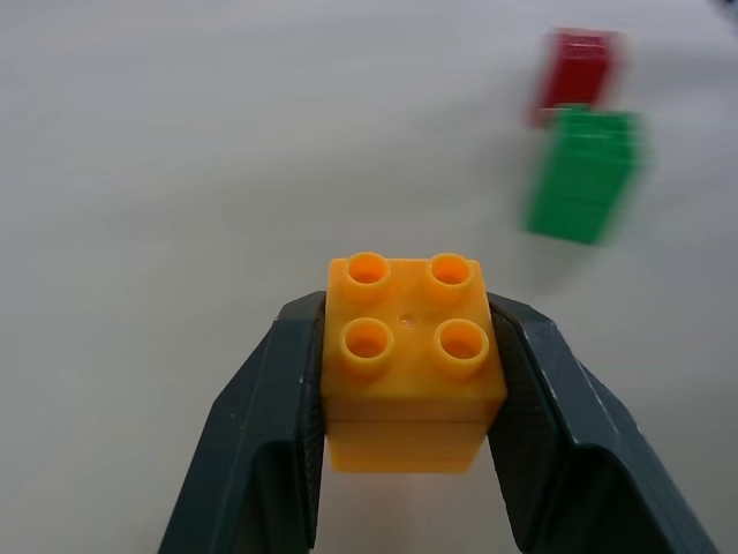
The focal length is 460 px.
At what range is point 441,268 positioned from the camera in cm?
9.0

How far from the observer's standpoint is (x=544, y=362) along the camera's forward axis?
0.07 m

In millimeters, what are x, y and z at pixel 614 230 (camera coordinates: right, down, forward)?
(95, -19, 176)

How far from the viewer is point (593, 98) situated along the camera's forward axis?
0.716 feet

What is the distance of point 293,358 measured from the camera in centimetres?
7.0

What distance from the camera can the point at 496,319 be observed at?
8.3 cm

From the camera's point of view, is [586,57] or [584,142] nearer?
[584,142]

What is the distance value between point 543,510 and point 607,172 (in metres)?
0.13

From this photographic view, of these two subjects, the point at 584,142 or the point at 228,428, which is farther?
the point at 584,142

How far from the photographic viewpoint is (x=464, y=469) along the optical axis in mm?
93

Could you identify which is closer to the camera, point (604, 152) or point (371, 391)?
point (371, 391)

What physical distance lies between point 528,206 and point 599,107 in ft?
0.28

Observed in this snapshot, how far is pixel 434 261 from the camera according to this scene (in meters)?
0.09

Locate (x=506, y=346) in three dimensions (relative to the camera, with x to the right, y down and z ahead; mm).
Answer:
(23, 12, 77)

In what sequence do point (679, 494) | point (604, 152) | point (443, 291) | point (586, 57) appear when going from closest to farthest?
point (679, 494) → point (443, 291) → point (604, 152) → point (586, 57)

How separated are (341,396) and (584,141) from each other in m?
0.13

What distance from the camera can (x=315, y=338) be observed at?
3.01 inches

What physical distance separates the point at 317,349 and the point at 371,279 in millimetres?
21

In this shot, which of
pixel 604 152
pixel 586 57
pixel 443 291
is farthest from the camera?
pixel 586 57

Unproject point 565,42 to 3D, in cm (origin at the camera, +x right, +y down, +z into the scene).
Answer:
(9.4, -11.4, 21.6)

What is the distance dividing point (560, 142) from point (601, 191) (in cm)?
2.3

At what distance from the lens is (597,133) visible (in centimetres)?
15.6
